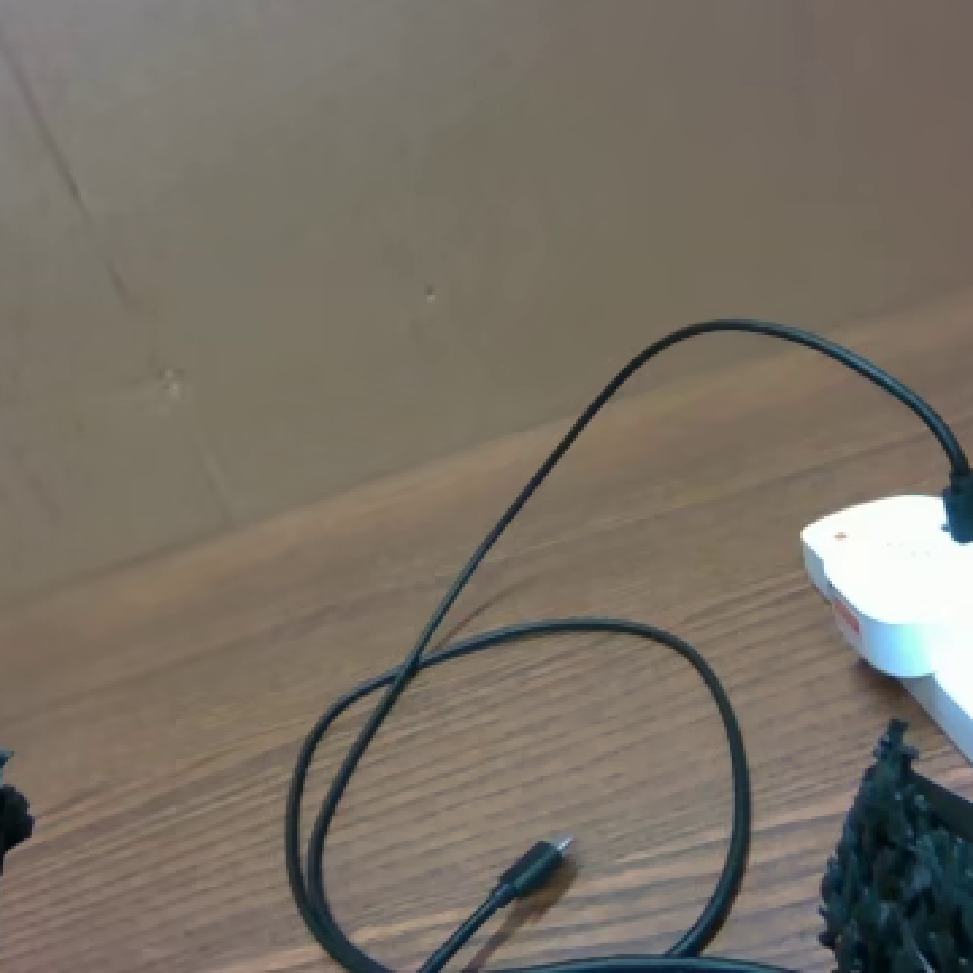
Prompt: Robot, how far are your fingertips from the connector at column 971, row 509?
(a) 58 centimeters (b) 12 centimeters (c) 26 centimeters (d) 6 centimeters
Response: (c) 26 centimeters

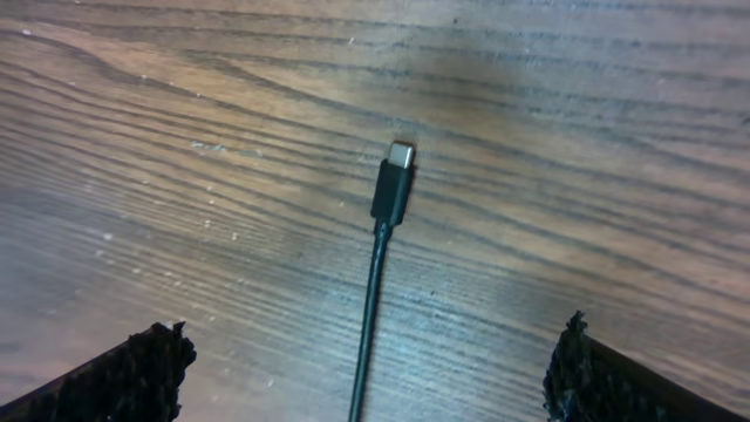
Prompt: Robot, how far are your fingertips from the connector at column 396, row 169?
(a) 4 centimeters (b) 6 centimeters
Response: (b) 6 centimeters

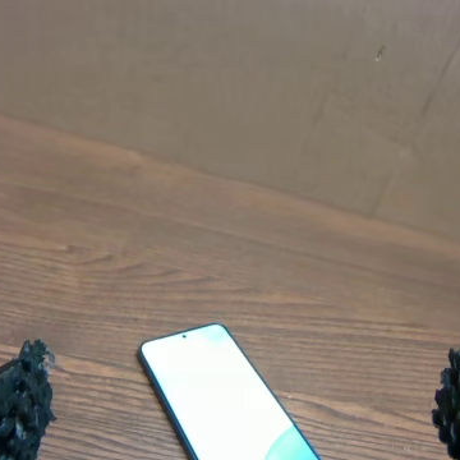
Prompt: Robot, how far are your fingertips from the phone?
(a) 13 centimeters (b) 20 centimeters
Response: (b) 20 centimeters

